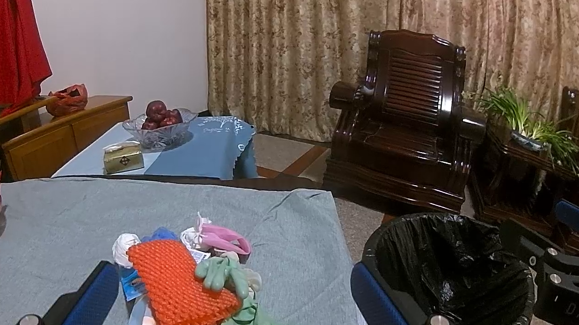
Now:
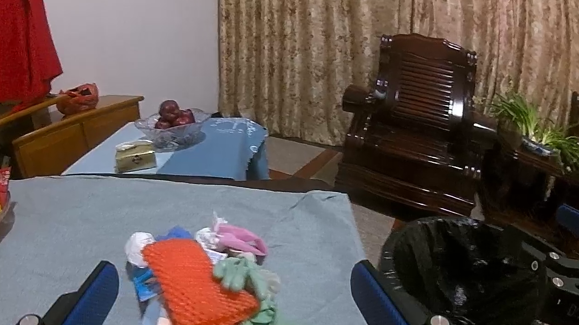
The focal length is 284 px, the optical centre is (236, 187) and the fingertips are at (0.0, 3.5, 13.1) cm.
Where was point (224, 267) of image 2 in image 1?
[206, 267]
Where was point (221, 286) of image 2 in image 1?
[203, 285]
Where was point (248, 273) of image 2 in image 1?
[229, 272]
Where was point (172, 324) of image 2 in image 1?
[155, 323]
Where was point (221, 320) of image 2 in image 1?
[203, 319]
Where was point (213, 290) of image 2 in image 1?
[196, 289]
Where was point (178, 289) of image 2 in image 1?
[161, 289]
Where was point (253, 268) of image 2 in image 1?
[235, 267]
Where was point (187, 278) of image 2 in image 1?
[170, 278]
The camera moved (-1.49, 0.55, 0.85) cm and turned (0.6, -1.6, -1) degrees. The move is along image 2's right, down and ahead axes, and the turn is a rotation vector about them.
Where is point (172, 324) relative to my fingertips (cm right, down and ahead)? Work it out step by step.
In image 1: (155, 323)
Lens distortion: too large to triangulate
Depth ≈ 27.4 cm
Right of the camera ≈ -7.0 cm
Down from the camera ≈ 14.8 cm
Offset = (right, down, depth) - fingertips = (-7.0, 14.8, 27.4) - (0.0, 3.5, 13.1) = (-7.0, 11.3, 14.3) cm
Is that point where the fingertips would close? no
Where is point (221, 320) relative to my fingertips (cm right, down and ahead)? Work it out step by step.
In image 1: (203, 319)
Lens distortion: too large to triangulate
Depth ≈ 27.7 cm
Right of the camera ≈ -1.6 cm
Down from the camera ≈ 14.2 cm
Offset = (right, down, depth) - fingertips = (-1.6, 14.2, 27.7) - (0.0, 3.5, 13.1) = (-1.6, 10.7, 14.6) cm
Is that point where the fingertips would close? no
